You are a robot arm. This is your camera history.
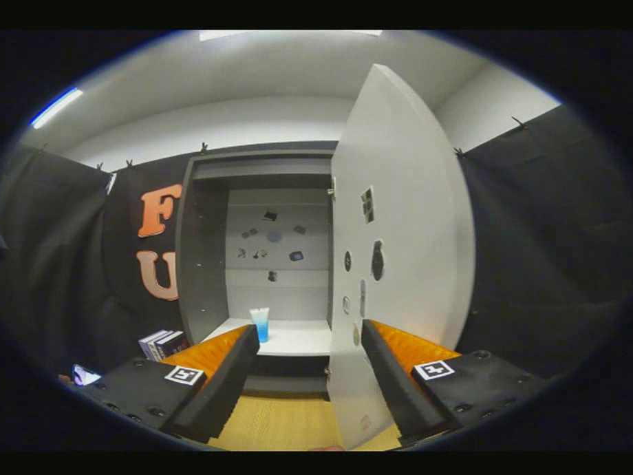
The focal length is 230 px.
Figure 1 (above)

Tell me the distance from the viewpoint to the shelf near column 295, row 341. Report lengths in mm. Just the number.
588

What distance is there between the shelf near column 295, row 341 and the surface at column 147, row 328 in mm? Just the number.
919

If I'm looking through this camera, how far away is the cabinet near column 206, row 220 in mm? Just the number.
618

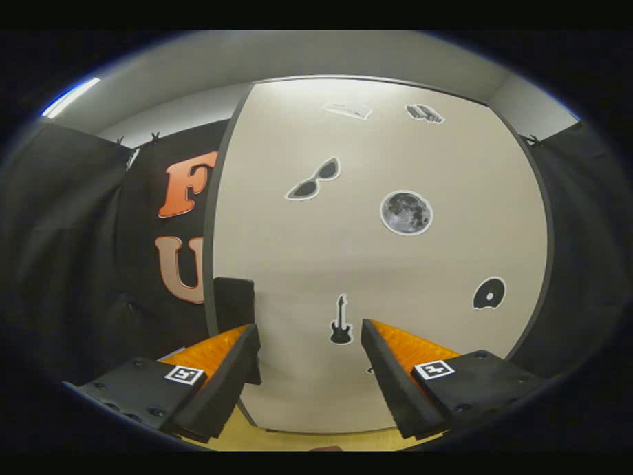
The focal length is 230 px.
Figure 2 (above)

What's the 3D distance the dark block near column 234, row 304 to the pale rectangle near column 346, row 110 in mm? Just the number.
256

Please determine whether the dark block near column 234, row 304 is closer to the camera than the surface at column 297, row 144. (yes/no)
Yes

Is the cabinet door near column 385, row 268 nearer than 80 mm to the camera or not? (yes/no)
No

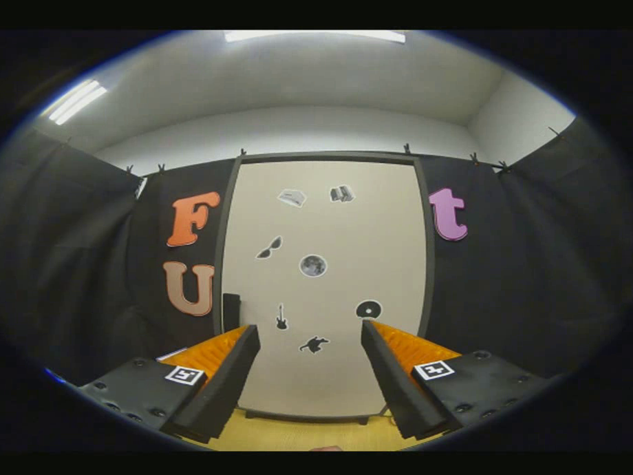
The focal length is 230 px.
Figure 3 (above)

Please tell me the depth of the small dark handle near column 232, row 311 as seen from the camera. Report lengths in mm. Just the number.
347

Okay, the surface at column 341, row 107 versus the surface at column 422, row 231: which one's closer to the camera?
surface at column 422, row 231

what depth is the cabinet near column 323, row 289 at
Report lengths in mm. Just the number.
369

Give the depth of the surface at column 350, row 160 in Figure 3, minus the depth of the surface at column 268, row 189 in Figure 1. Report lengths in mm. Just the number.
-352

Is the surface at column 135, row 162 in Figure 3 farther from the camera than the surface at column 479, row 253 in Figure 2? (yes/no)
Yes

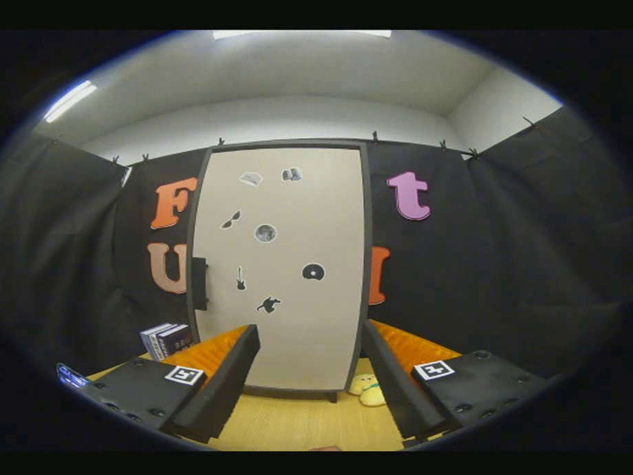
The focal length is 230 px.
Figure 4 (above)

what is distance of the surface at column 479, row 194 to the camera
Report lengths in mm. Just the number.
922

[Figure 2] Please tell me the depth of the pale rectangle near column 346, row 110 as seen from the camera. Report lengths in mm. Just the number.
217

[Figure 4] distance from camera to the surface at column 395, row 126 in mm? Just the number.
1762

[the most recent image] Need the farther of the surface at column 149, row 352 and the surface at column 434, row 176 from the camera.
surface at column 434, row 176

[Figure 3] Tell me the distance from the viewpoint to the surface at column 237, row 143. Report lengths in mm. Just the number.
1666

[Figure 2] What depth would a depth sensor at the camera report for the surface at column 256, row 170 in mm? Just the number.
208

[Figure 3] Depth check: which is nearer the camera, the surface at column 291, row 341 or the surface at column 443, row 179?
surface at column 291, row 341

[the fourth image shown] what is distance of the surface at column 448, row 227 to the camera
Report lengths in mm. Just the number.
900

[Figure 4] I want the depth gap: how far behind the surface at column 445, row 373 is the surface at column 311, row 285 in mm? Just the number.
375

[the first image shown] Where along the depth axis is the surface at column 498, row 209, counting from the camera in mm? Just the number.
798

